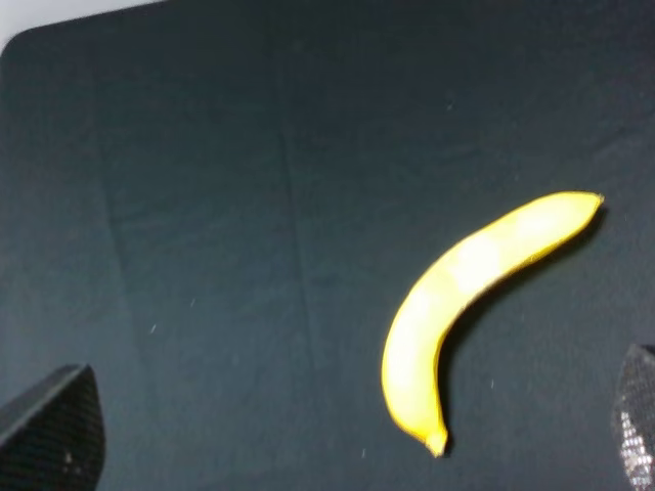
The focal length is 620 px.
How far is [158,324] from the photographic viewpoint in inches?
16.56

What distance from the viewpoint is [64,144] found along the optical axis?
471 mm

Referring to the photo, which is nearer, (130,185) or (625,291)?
(625,291)

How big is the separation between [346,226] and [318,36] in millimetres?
155

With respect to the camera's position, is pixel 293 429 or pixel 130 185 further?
pixel 130 185

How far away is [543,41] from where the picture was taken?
0.444 metres

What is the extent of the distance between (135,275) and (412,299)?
0.194m

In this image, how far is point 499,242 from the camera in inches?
14.73

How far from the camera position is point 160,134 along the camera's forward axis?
464 mm

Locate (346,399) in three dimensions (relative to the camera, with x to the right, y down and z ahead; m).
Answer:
(0.012, 0.099, 0.390)

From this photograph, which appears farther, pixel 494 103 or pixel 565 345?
pixel 494 103

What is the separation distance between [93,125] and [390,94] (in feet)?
0.735

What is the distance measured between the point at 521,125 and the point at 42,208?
13.58 inches

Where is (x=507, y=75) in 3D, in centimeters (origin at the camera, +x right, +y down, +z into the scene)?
(12.6, -11.7, 44.0)

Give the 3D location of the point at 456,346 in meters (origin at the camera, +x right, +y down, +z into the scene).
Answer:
(0.081, 0.065, 0.390)

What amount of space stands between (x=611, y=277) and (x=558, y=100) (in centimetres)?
12.6

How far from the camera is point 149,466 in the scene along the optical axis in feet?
1.294

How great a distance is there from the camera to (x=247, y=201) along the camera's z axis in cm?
43.8

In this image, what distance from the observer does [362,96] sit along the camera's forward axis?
1.482ft

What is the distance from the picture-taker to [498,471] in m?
0.367

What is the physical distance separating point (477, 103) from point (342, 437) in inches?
9.53
